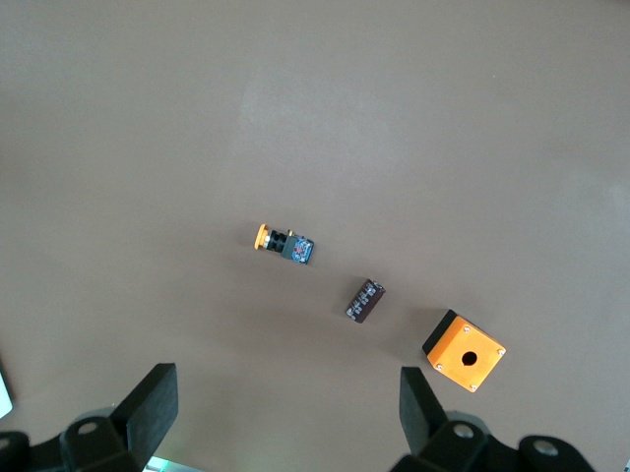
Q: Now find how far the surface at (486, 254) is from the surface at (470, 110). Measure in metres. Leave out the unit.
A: 0.207
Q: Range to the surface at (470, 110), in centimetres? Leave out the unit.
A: 52.9
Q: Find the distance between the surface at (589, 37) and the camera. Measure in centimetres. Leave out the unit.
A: 51.3
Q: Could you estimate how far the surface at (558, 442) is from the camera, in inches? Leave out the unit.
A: 3.8
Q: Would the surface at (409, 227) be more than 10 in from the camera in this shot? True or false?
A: true
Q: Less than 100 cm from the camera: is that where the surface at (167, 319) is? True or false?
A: true
